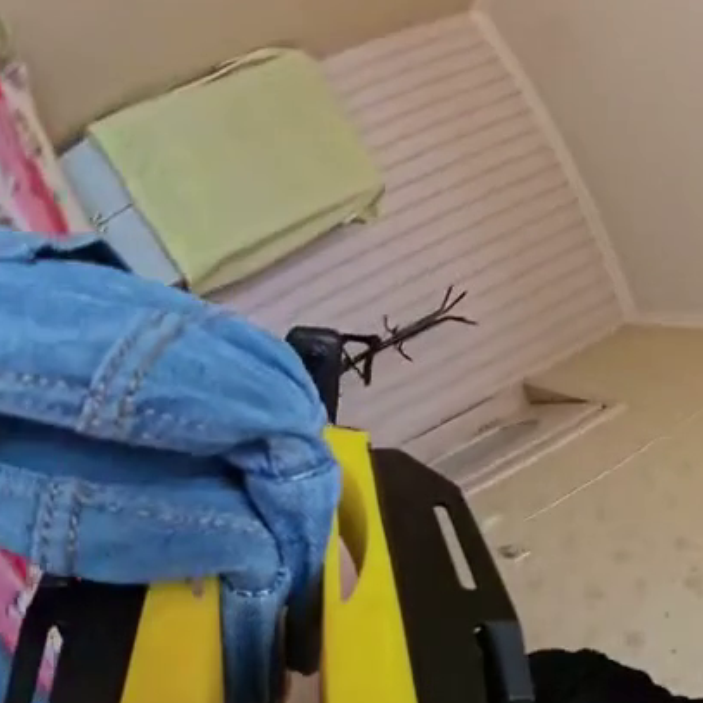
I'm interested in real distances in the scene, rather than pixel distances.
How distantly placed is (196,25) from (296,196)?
1.101 m

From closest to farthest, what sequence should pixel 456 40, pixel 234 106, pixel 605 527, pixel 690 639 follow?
pixel 690 639 < pixel 605 527 < pixel 234 106 < pixel 456 40

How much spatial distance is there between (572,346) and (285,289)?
2175mm

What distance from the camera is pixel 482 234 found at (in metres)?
3.455

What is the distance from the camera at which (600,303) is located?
3.569 meters

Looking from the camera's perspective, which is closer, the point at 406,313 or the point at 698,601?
the point at 698,601

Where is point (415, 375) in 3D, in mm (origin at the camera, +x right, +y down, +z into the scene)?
(452, 162, 3449)

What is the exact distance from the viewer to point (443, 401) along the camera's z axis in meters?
3.501

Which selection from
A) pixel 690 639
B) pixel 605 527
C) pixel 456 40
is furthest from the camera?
pixel 456 40

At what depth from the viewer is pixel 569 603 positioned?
1291mm

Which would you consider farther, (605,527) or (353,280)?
(353,280)

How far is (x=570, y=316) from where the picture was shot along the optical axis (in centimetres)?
355.9

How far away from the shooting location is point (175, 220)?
2.506 meters

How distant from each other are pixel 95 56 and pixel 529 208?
9.572 feet

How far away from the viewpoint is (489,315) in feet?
11.484

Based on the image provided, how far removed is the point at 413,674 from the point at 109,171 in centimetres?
292.3

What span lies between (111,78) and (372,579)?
2.890m

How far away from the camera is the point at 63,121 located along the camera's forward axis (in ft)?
7.408

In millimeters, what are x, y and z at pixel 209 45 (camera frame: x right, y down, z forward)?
(-726, -1767, 2446)

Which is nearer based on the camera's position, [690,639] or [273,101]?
[690,639]

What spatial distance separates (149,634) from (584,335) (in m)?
3.978

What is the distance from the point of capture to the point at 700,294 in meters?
2.548

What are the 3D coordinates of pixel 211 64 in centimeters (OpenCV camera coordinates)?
(-76.7, -175.4, 263.0)
